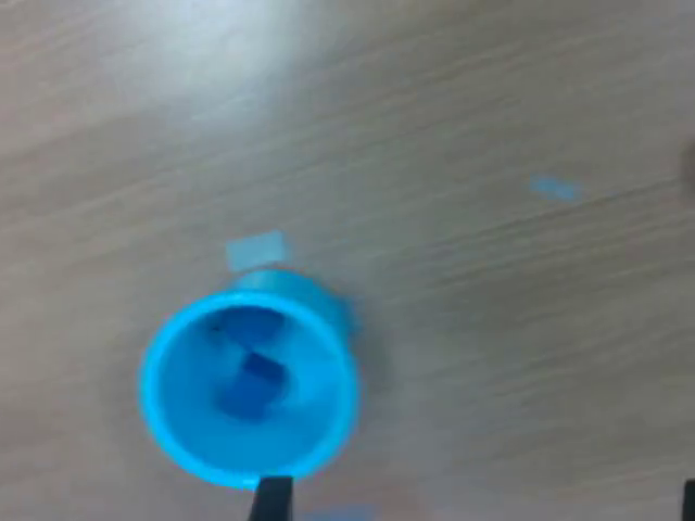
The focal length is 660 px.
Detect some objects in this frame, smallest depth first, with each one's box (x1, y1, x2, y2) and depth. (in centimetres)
1. blue tape piece: [531, 177, 579, 202]; 34.9 cm
2. blue plastic cup: [140, 269, 358, 490]; 36.2 cm
3. dark blue block: [218, 353, 287, 420]; 36.2 cm
4. blue tape piece: [226, 230, 289, 272]; 36.7 cm

